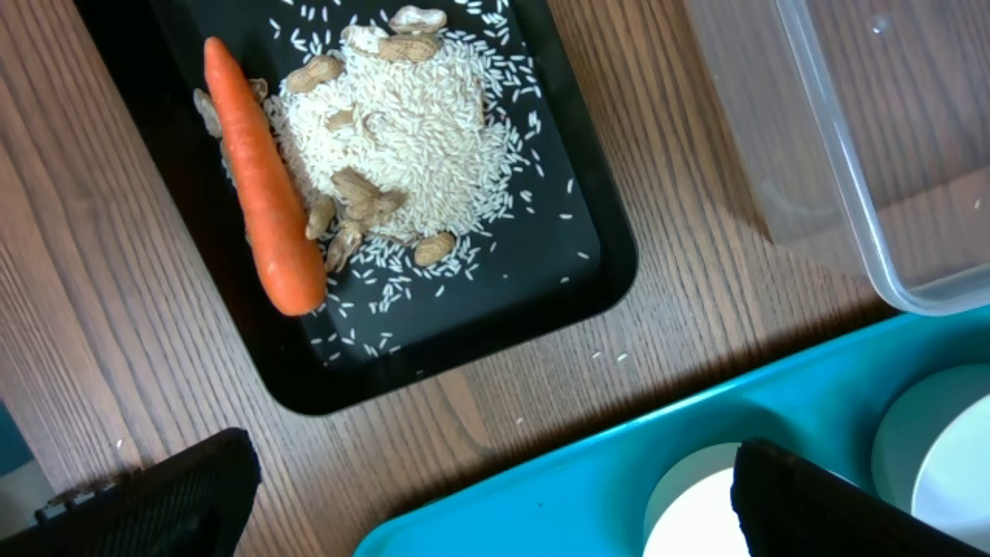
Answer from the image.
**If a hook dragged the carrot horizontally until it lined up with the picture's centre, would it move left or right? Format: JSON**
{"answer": "right"}

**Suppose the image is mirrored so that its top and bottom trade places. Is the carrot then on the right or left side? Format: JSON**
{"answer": "left"}

